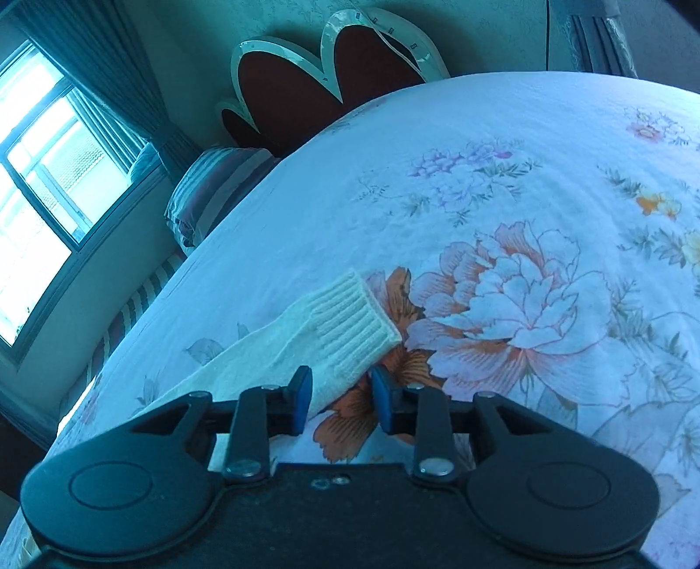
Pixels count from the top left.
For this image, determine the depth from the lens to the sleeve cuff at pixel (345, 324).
about 6 in
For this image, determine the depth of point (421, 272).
about 7 in
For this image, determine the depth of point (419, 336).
about 6 in
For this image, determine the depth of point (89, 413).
about 12 in
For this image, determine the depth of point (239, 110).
about 54 in
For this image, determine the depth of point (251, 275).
about 11 in
